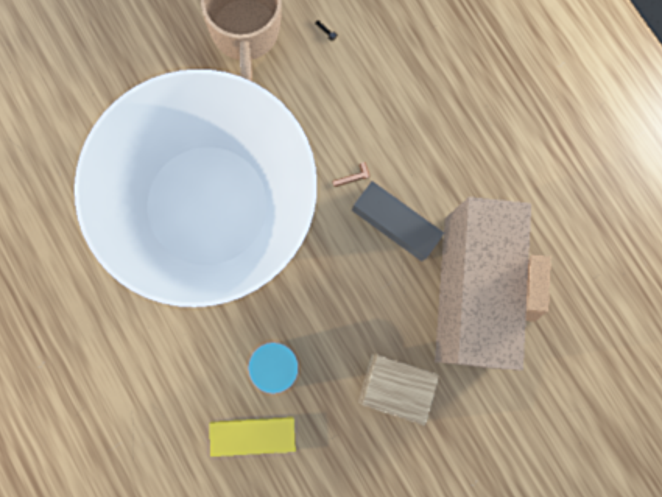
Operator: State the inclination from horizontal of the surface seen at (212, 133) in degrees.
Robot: 65
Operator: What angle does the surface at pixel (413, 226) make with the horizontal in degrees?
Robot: 0
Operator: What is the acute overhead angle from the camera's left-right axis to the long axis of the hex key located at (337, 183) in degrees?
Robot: 17
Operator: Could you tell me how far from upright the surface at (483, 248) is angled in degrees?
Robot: 90
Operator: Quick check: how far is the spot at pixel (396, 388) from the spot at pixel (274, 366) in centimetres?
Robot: 11.0
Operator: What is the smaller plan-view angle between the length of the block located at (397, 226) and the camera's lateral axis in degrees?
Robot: 36
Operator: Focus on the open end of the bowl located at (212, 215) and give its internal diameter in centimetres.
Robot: 20.3
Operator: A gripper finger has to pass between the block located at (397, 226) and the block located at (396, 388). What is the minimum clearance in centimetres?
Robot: 10.0
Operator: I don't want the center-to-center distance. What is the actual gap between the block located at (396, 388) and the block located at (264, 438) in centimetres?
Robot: 6.2
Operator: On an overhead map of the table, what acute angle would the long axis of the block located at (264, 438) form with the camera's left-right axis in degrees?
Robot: 4
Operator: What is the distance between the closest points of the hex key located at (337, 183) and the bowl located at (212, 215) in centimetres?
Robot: 5.8
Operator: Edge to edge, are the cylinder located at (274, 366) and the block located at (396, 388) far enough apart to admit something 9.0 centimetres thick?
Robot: No
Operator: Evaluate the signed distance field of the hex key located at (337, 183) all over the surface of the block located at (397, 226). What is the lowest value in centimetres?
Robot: 0.8
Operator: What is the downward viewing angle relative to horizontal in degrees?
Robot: 82
